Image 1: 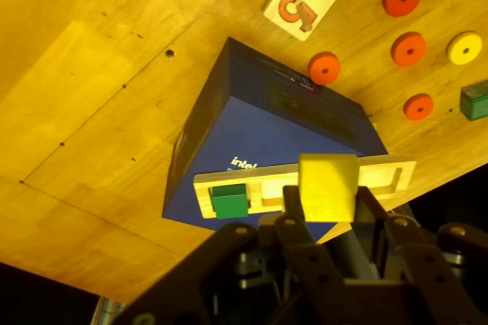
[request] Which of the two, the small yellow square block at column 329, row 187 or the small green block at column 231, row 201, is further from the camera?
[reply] small green block
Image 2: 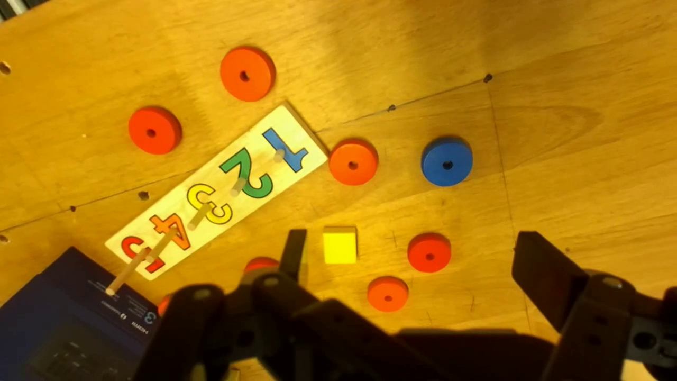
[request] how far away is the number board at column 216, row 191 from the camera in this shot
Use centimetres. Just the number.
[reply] 31.3
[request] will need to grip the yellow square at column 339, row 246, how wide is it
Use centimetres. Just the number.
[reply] 2.9
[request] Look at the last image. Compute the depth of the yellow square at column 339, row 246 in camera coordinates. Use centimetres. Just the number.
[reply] 33.3
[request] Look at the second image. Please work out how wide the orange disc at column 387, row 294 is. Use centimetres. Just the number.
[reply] 3.8
